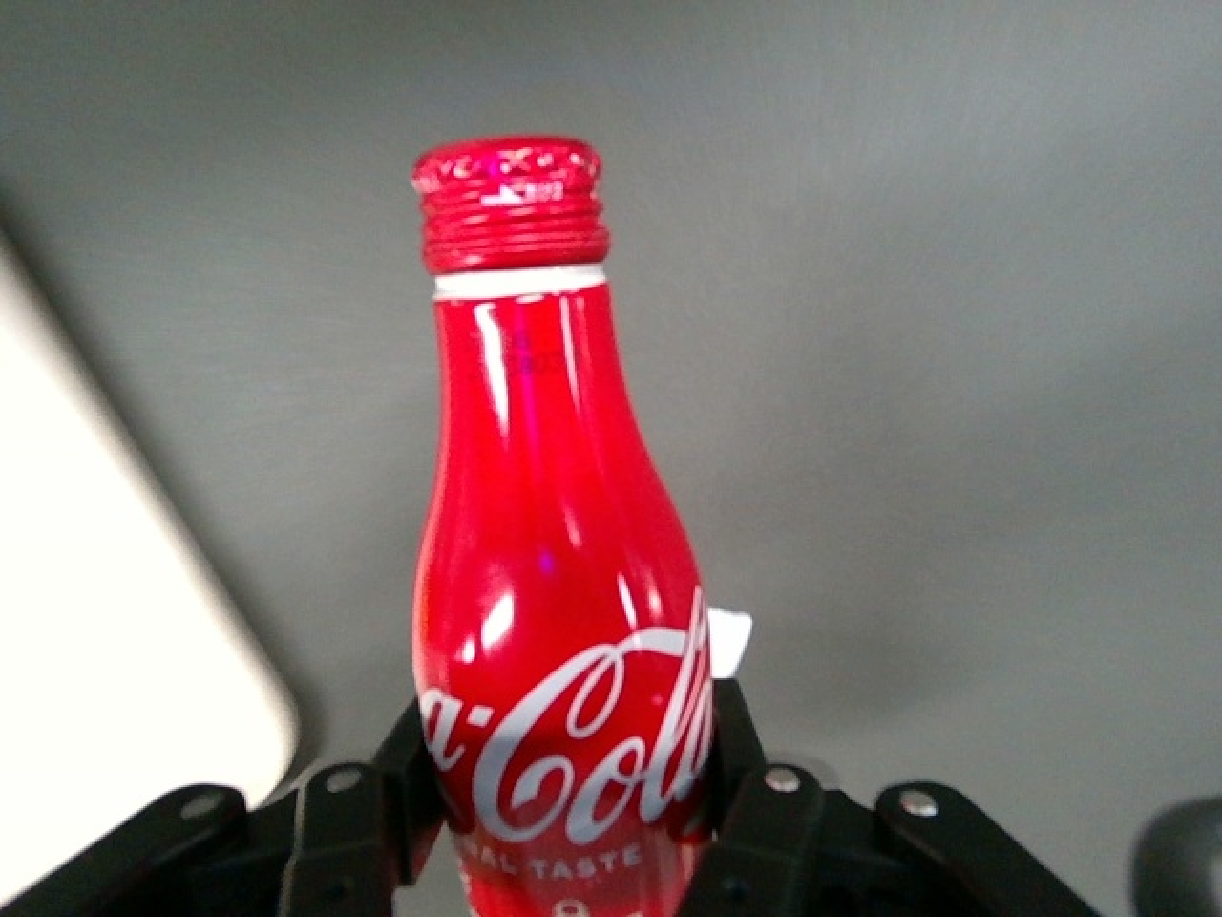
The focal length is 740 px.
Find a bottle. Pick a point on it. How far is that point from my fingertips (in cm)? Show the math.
Where the fingertips would meet: at (573, 712), depth: about 15.5 cm
Bottle: at (562, 619), depth: about 11.0 cm
Ahead = object depth - fingertip depth = 11.0 - 15.5 = -4.5 cm
Right of the fingertips: about 0.1 cm
Down from the fingertips: about -2.9 cm
Total distance = sqrt(ahead^2 + right^2 + down^2) = sqrt((-4.5)^2 + 0.1^2 + (-2.9)^2) = 5.4 cm
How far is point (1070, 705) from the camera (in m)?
0.266
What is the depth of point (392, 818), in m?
0.110
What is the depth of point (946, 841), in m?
0.091
